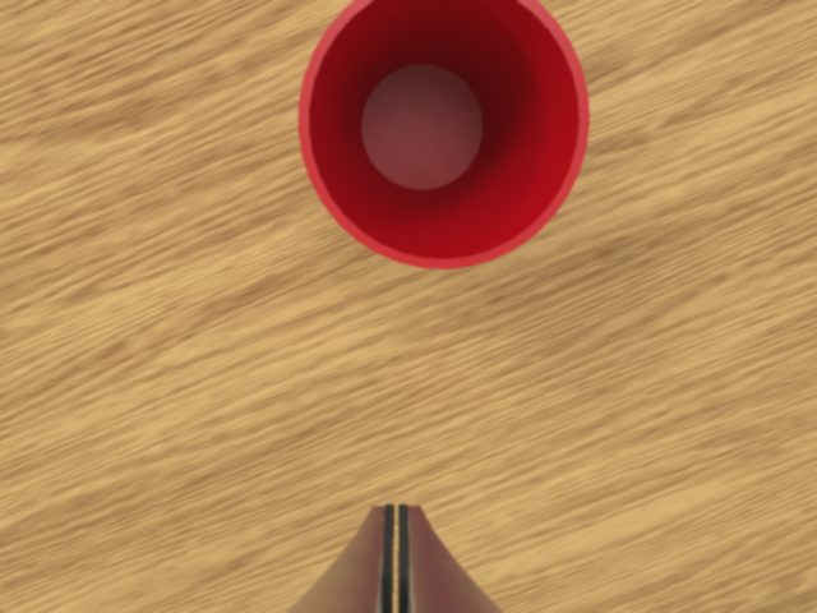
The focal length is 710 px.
to get to the cup, which way does the gripper go and how far on each axis
Give it in cm. Round it. Answer in JSON. Count right and up and forward as positive.
Answer:
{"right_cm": 2, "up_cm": 8, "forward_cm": 19}
Forward gap along the gripper's axis between gripper tips and the point at column 252, row 201 in cm? Round it. Answer in JSON.
Answer:
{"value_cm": 19}
how far left right up down to get on the point at column 495, row 92
Give it in cm. Round it. Answer in JSON. Count right and up as positive.
Answer:
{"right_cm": 4, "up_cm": 9}
The point at column 775, row 473 on the left side of the tool? Answer in JSON.
Answer:
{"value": false}
